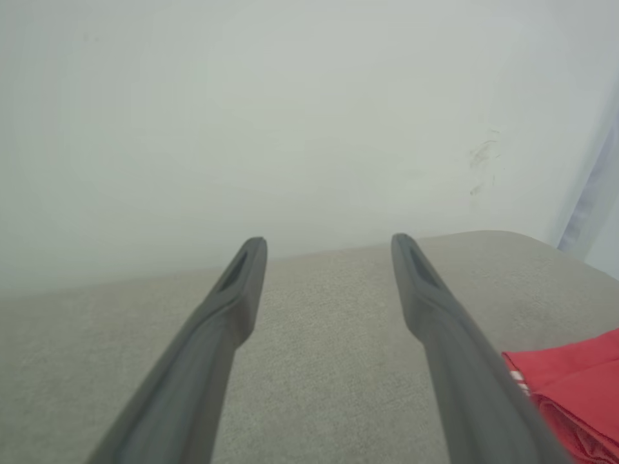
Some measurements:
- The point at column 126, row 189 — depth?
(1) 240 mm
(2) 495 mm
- (2)
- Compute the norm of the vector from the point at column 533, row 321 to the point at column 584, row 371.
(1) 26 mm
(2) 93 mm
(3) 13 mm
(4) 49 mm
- (2)
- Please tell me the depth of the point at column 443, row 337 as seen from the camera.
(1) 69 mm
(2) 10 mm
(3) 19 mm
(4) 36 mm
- (1)
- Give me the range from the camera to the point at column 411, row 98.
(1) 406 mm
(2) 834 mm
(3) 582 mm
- (3)
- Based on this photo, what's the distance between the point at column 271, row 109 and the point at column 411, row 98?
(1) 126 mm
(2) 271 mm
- (2)
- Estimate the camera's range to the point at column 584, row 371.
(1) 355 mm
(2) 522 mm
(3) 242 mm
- (3)
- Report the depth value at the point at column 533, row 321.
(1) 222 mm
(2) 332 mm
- (2)
